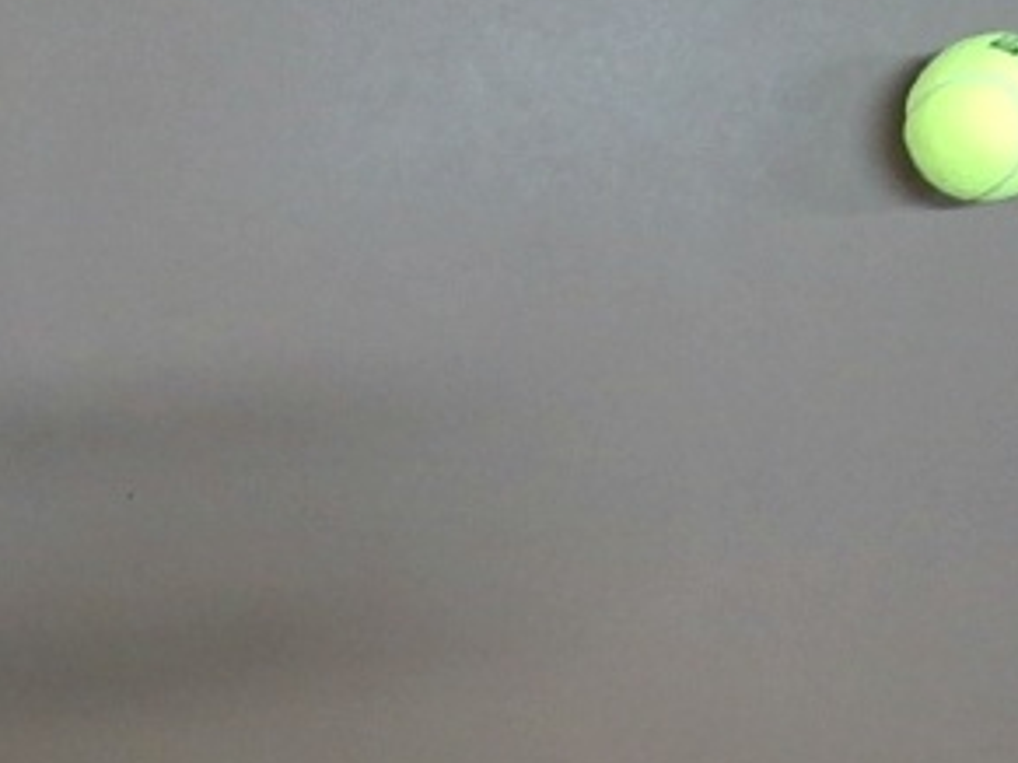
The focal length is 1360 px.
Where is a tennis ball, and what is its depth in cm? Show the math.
Location: (991, 110)
Endpoints: (964, 39), (1016, 195)
Size in the image = √((1016 - 964)² + (195 - 39)²) = 164 px
Real size ≈ 6.6 cm
Depth = focal length × real size / size in the image = 1360 × 6.6 / 164 = 54.7 cm
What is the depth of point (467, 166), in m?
0.584
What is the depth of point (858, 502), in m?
0.625
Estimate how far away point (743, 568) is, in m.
0.630
